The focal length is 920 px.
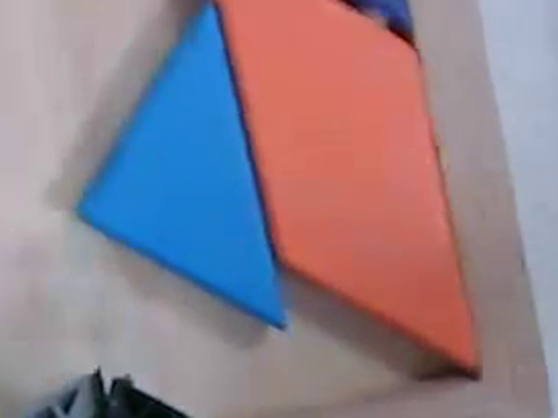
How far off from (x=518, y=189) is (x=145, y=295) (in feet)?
0.17

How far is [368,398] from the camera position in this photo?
13.3cm

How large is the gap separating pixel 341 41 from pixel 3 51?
0.04m

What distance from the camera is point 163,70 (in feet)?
0.39

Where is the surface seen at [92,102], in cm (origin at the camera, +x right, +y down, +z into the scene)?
(-2.4, -1.4, 11.8)

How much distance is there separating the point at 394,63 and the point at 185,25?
2.7 cm

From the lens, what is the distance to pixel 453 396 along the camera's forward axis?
13.3 centimetres

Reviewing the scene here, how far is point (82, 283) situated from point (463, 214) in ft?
0.17

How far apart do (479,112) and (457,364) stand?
0.116ft

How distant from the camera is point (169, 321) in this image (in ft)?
0.41

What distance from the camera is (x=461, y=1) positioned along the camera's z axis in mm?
122

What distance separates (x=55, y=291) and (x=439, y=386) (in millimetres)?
55

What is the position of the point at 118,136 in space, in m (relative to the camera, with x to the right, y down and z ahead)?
(-0.021, -0.009, 0.119)

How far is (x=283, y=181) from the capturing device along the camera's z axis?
0.394ft

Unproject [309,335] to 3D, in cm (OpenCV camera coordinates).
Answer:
(0.4, 1.8, 13.0)

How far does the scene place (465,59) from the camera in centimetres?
12.3

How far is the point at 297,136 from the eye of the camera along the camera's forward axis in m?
0.12

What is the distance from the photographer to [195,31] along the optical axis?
0.378 ft
